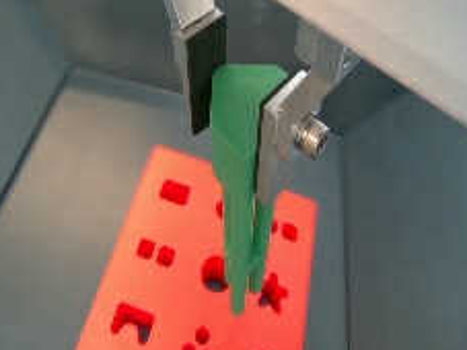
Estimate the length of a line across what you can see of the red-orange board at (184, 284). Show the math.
True size: about 22.6 cm
Edge pixels: (112, 257), (303, 329)
Size in the image = sqrt((303 - 112)^2 + (329 - 257)^2) = 204 px
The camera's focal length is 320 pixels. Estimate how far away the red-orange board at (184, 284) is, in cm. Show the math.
Distance from the camera = focal length * true size / size in the image = 320 * 22.6 / 204 = 35.5 cm
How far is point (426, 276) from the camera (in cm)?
36.6
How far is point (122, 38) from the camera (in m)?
0.523
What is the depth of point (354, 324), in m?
0.407
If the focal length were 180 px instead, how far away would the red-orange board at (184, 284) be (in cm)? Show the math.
Distance from the camera = focal length * true size / size in the image = 180 * 22.6 / 204 = 19.9 cm
